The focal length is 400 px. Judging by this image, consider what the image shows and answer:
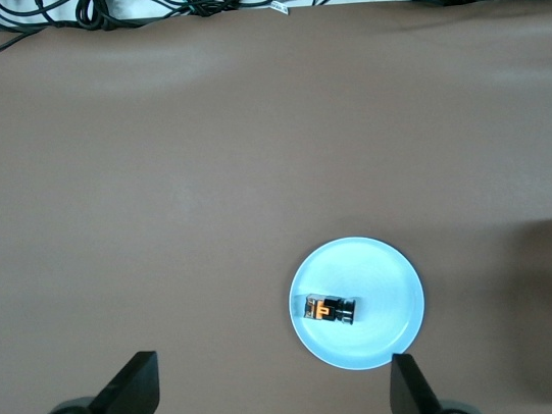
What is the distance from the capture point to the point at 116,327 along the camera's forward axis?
607 millimetres

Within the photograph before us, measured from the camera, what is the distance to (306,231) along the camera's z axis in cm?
57.2

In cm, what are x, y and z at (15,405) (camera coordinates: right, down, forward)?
(-40.8, 31.2, 62.6)

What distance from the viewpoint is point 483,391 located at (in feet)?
1.74

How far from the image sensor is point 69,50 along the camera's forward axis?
63.0 cm

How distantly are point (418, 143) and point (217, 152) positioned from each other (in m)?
0.29

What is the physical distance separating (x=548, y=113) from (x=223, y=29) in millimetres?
477

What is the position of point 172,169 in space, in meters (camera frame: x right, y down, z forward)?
(-0.153, -0.055, 0.602)

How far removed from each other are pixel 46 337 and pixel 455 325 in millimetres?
618

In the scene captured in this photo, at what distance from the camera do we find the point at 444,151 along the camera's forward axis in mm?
548

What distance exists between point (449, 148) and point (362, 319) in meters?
0.27

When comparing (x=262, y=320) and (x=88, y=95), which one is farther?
(x=88, y=95)

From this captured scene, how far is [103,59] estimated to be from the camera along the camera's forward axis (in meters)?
0.62

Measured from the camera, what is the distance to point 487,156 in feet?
1.77

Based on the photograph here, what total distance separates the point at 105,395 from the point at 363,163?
1.618ft

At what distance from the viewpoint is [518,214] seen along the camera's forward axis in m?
0.53

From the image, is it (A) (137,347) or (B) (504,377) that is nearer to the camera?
(B) (504,377)

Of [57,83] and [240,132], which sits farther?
[57,83]

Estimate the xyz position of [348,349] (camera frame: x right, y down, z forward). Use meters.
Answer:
(0.104, 0.205, 0.555)

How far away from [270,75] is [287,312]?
1.136 ft

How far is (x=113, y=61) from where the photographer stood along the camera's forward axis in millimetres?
620
